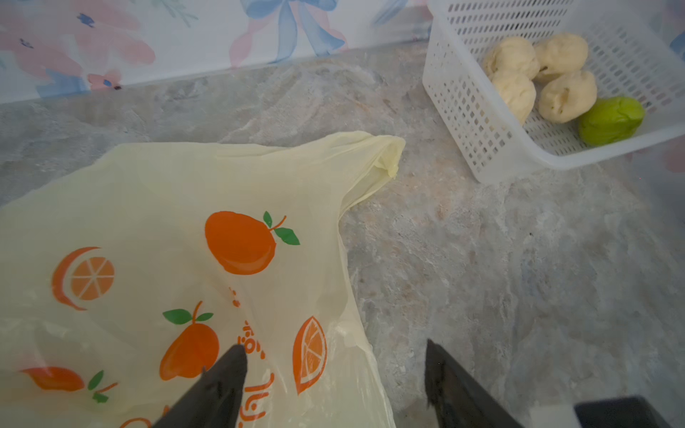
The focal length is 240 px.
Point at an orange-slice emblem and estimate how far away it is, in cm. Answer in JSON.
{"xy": [310, 351], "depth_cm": 21.3}
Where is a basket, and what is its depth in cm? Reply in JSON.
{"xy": [455, 77], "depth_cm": 30.3}
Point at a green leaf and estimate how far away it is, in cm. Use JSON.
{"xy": [179, 317], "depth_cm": 20.8}
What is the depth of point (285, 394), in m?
0.200
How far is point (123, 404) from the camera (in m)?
0.184
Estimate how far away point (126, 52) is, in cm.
30.5
